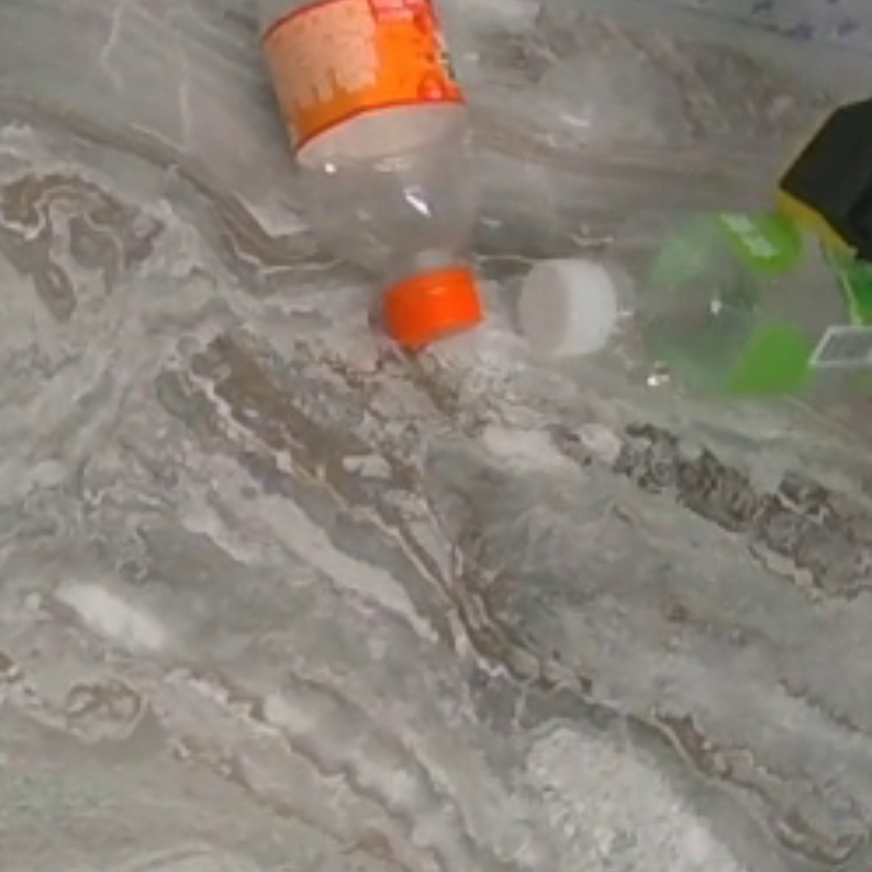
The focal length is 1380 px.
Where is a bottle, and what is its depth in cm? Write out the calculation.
Location: (351, 19)
Edges: (296, 146), (461, 101)
Apparent size = √((461 − 296)² + (146 − 101)²) = 171 px
Actual size ≈ 5.6 cm
Distance = focal length × actual size ÷ apparent size = 1380 × 5.6 ÷ 171 = 45.2 cm
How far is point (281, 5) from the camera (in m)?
0.449
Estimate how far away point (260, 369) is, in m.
0.435
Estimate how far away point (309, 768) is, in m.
0.389
